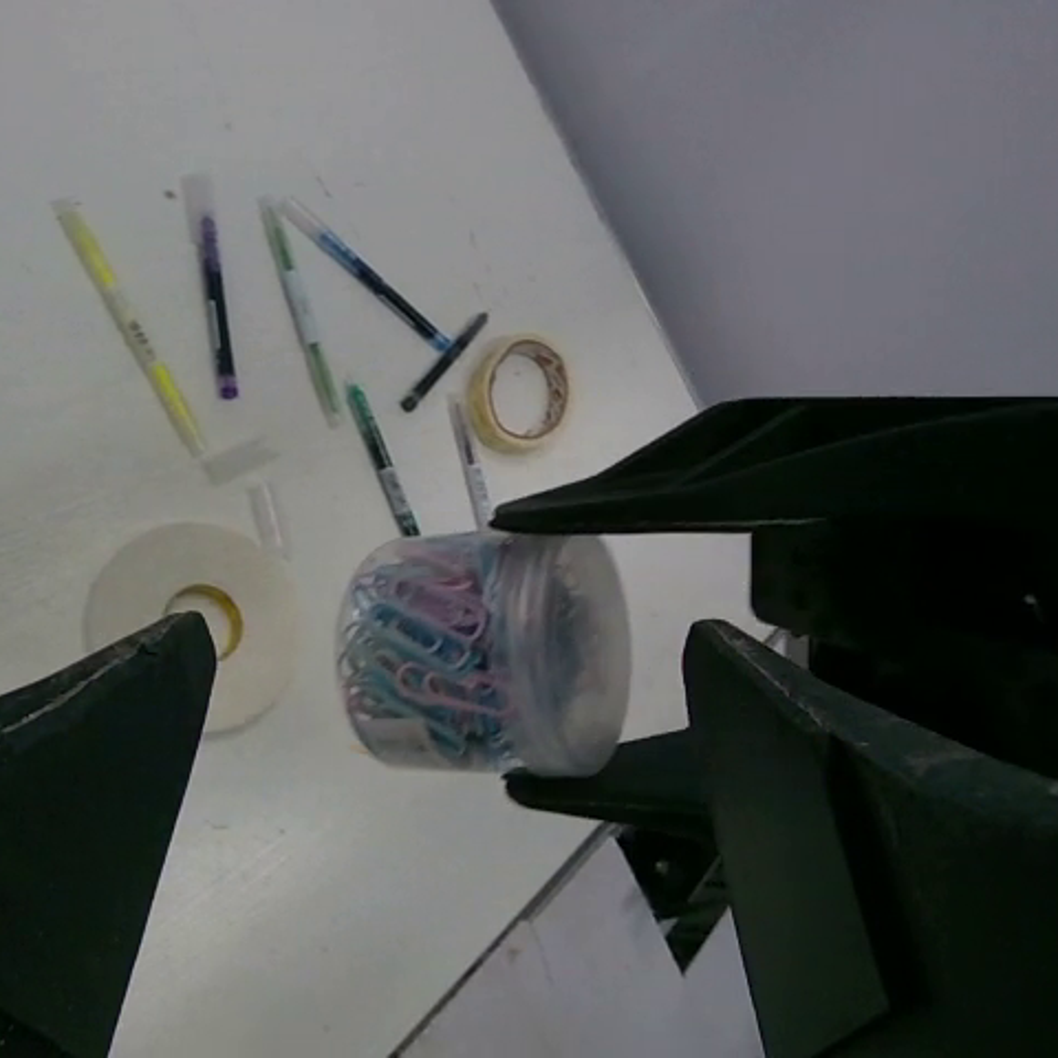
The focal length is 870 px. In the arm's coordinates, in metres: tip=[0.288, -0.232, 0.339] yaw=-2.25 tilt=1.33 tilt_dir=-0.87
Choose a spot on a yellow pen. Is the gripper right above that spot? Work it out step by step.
Yellow pen: pixel (87, 247)
Spot straight below the gripper: (28, 782)
Error right in the picture ≈ -0.024 m (measured in the arm's xy plane; from this camera angle, the point appears right of the landing spot)
Error up in the picture ≈ 0.278 m
Picture right, in the arm's axes = (cos(yaw), sin(yaw)) = (cos(-2.25), sin(-2.25)) = (-0.628, -0.778)
Picture up, in the arm's axes = (-sin(yaw), cos(yaw)) = (0.778, -0.628)
Move = error right × picture right + error up × picture up = -0.024 × (-0.628, -0.778) + 0.278 × (0.778, -0.628) = (0.231, -0.156) m
Target = tip + move = (0.288, -0.232) + (0.231, -0.156) = (0.519, -0.388) m
Length of the move = √(0.231² + (-0.156)²) = 0.279 m
Lined up (within 0.02 m)? 0.279 ≥ 0.02, so no
